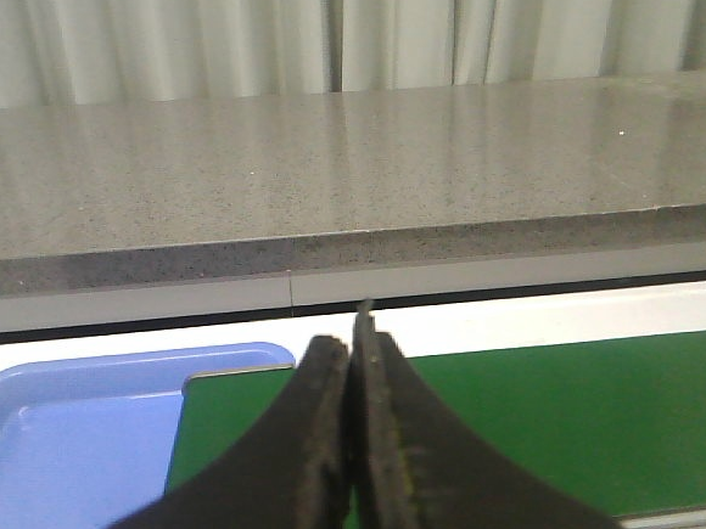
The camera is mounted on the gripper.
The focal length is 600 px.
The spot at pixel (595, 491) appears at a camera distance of 34.0 cm.
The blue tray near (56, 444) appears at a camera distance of 47.6 cm.
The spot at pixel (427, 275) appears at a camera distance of 62.4 cm.
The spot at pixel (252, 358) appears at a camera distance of 52.4 cm.
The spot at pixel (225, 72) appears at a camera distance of 105.9 cm.
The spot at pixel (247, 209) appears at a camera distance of 63.4 cm.
